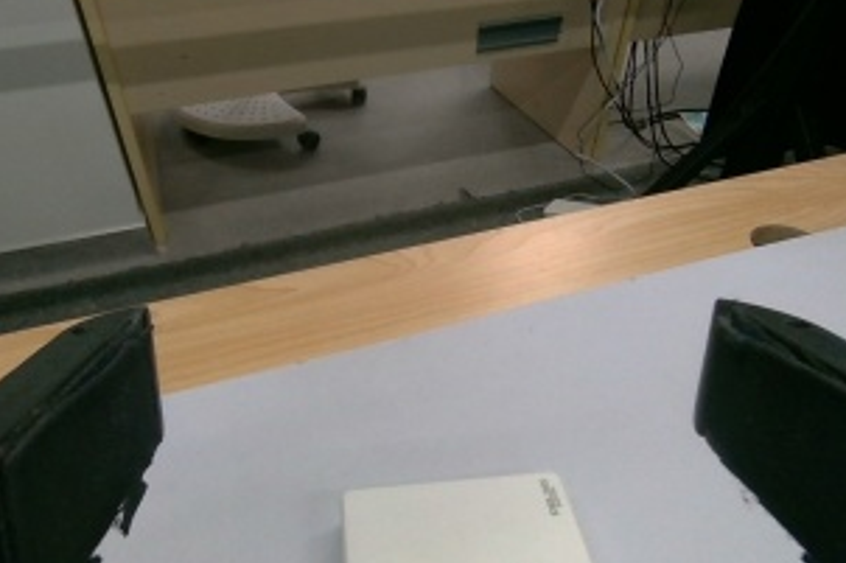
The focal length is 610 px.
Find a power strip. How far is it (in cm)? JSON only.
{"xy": [469, 561], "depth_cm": 21.1}
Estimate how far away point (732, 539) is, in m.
0.241
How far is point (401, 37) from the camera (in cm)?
131.2
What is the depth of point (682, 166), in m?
1.427
